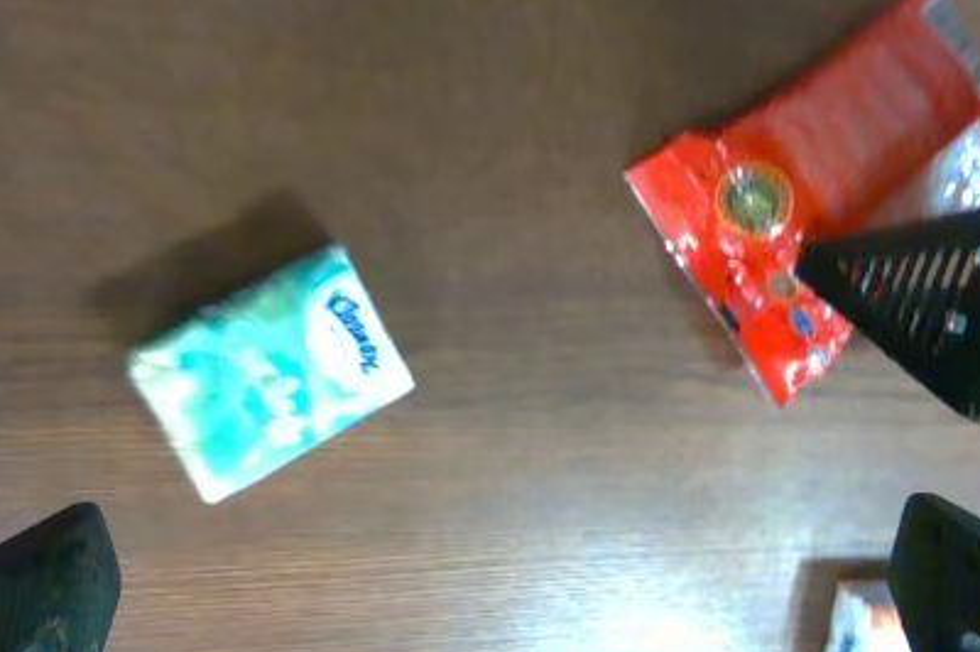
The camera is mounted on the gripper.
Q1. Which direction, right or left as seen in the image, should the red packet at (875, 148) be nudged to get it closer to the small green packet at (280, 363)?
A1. Left

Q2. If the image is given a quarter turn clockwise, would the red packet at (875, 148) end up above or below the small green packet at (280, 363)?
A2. Below

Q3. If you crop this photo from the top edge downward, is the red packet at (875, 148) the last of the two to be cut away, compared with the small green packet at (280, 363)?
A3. No

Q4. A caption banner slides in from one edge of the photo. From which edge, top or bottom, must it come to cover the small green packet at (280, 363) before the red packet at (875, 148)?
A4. Bottom

